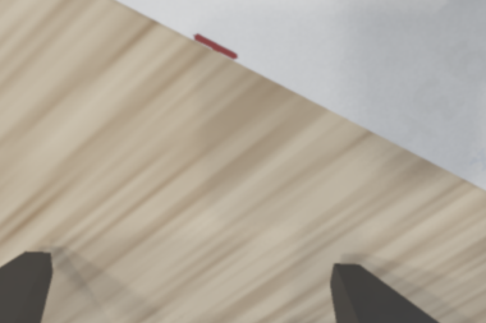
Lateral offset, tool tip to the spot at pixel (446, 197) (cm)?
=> right 6.0
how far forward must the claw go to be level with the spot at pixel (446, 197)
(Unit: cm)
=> 1.1
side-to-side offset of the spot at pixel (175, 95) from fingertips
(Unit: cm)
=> left 0.4
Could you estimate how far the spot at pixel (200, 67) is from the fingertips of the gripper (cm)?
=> 4.7
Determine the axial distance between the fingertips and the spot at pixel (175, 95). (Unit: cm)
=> 0.7
